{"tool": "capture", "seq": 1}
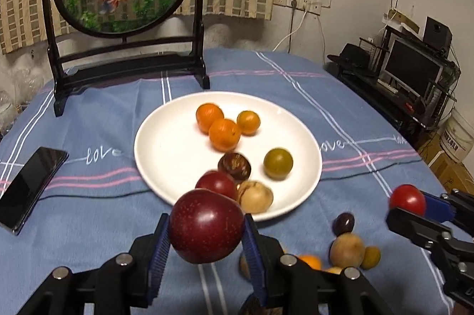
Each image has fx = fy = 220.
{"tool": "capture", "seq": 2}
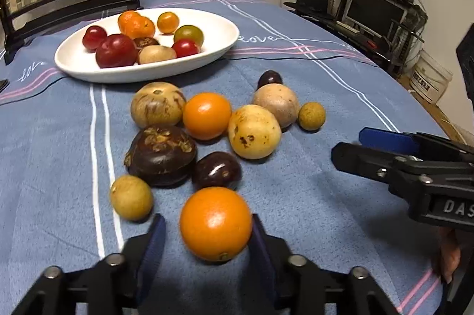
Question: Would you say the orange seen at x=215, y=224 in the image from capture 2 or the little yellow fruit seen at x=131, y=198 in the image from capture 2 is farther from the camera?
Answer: little yellow fruit

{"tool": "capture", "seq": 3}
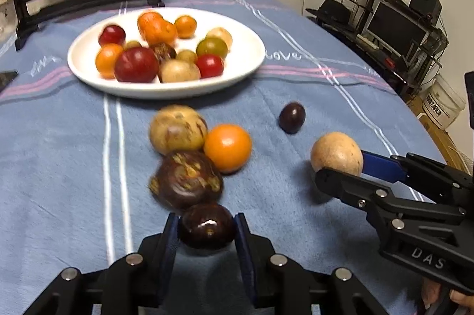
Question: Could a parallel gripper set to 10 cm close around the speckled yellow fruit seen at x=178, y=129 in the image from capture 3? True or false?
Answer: True.

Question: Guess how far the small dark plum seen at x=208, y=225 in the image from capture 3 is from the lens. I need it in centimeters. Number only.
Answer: 10.6

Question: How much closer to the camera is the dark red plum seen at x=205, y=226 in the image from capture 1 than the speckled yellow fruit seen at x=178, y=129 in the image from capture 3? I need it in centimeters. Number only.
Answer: 5.8

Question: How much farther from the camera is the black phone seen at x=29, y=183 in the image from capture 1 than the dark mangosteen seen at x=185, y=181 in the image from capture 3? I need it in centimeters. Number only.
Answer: 10.7

